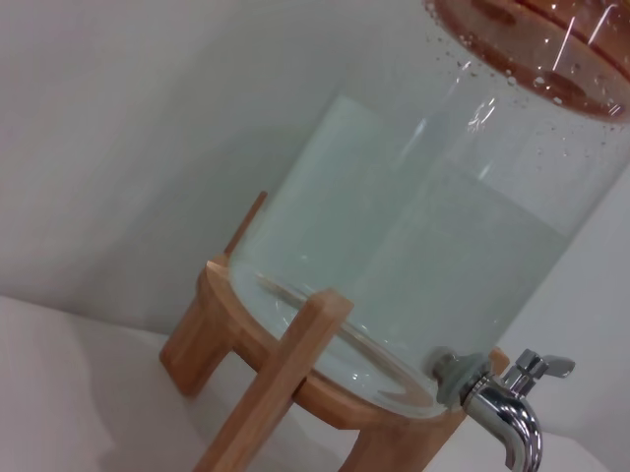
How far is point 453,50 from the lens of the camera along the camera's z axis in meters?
0.266

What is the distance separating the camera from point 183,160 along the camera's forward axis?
1.267 feet

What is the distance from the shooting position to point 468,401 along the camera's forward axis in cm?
28.3

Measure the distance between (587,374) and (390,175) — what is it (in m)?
0.632

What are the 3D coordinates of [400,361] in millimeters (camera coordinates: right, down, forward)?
(46, 62, 301)

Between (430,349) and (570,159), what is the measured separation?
0.358 ft

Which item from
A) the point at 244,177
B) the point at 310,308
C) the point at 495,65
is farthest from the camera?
the point at 244,177

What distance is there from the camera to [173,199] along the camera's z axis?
397 mm

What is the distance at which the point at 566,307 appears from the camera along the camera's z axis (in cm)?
67.9

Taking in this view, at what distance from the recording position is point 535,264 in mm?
280

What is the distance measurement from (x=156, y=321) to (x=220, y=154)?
0.450 ft

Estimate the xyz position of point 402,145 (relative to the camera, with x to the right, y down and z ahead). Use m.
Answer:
(0.042, -0.042, 0.271)

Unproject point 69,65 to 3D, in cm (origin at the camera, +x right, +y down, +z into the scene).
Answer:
(-13.0, -9.5, 33.0)

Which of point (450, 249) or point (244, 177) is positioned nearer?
point (450, 249)

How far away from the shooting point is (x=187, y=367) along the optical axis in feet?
1.280

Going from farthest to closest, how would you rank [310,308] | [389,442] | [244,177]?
1. [244,177]
2. [389,442]
3. [310,308]

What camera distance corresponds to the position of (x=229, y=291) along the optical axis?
0.298m

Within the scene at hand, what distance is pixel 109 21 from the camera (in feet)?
1.075

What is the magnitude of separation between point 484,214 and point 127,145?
0.217 meters

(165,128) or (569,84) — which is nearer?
(569,84)

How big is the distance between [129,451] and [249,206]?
182mm

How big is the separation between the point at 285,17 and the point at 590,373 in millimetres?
640

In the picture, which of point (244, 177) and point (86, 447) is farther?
point (244, 177)
